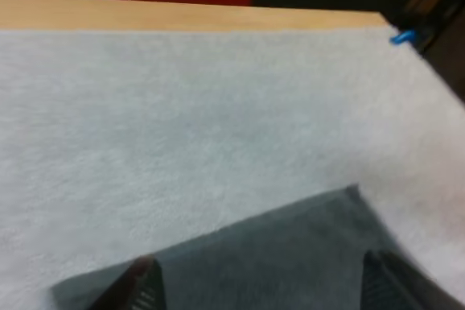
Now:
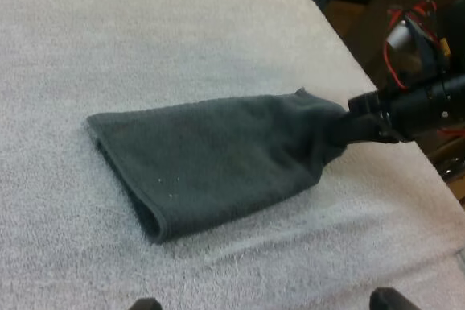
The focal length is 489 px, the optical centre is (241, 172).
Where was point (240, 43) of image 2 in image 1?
[358, 129]
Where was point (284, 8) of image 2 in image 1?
[394, 74]
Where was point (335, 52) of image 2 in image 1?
[460, 122]
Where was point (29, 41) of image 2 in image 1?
[131, 168]
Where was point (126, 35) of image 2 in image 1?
[235, 141]
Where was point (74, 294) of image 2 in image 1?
out of view
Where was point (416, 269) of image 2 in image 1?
out of view
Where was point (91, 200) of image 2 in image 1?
out of view
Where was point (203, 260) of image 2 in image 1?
out of view
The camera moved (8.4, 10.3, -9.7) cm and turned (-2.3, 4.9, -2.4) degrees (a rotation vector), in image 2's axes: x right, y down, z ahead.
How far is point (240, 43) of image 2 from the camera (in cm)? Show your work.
Match in image 1: (358, 129)
Lens distortion: small
Corrected for the turn = (358, 129) rotated by (2.3, -4.9, 2.4) degrees = (317, 114)
Parallax in x = 317 − 240 = 77 px
Pixels from centre = 317 − 241 = 76 px
Depth = (focal length × move right − pixels from centre × move ahead) / parallax = (489 × 8.4 − 76 × (-9.7)) / 77 = (4107.6 − (-737.2)) / 77 = 4844.8 / 77 = 62.9 cm
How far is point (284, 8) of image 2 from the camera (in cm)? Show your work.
Match in image 1: (394, 74)
Lens distortion: small
Corrected for the turn = (394, 74) rotated by (2.3, -4.9, 2.4) degrees = (355, 61)
Parallax in x = 355 − 284 = 71 px
Pixels from centre = 355 − 241 = 114 px
Depth = (focal length × move right − pixels from centre × move ahead) / parallax = (489 × 8.4 − 114 × (-9.7)) / 71 = (4107.6 − (-1105.8)) / 71 = 5213.4 / 71 = 73.4 cm
